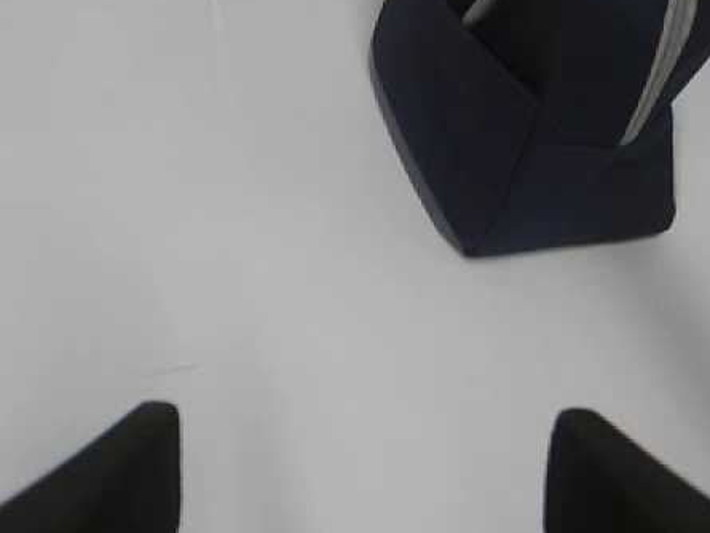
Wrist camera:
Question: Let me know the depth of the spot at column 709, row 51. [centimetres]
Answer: The spot at column 709, row 51 sits 40cm from the camera.

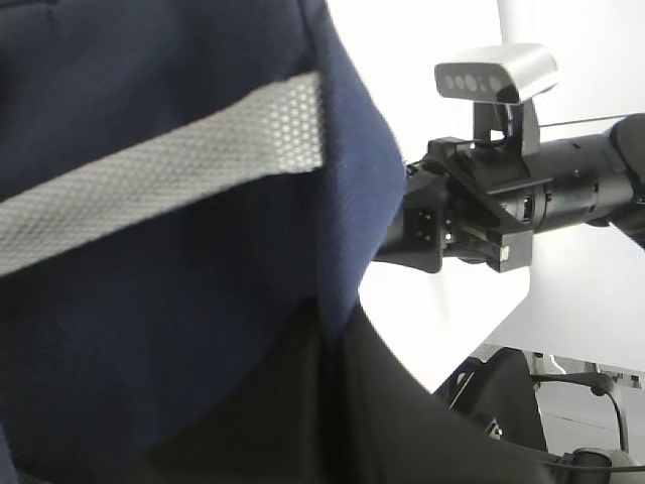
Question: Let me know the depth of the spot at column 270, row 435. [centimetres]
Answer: The spot at column 270, row 435 sits 6cm from the camera.

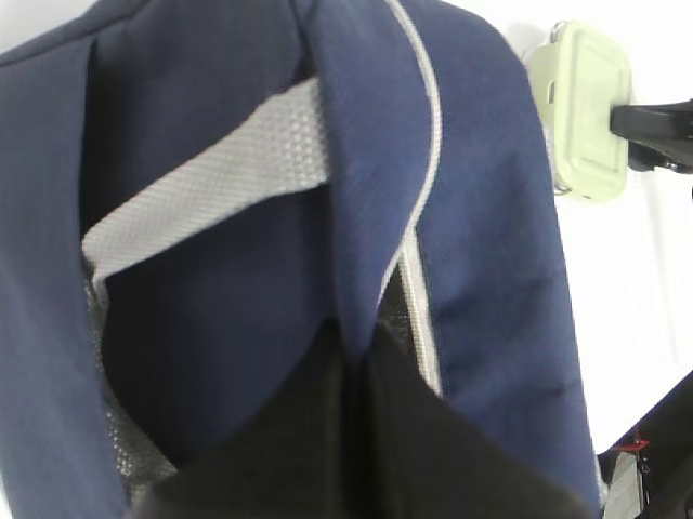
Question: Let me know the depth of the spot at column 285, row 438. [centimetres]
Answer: The spot at column 285, row 438 sits 7cm from the camera.

